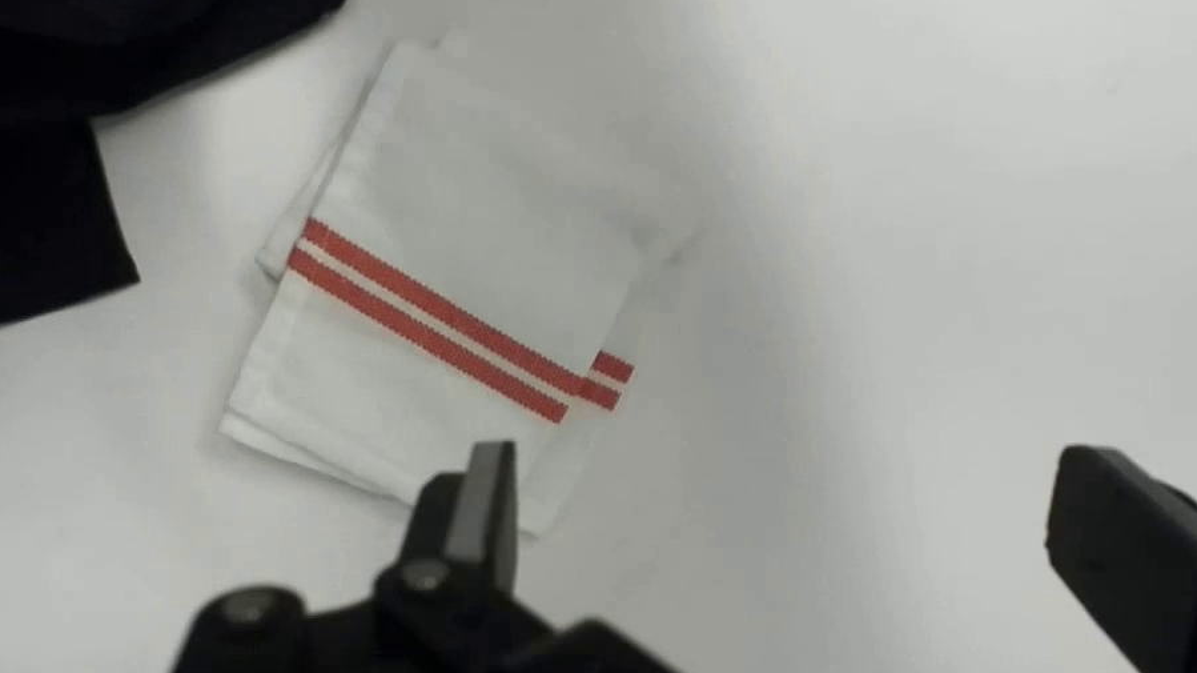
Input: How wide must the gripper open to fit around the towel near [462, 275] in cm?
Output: Around 17.0 centimetres across.
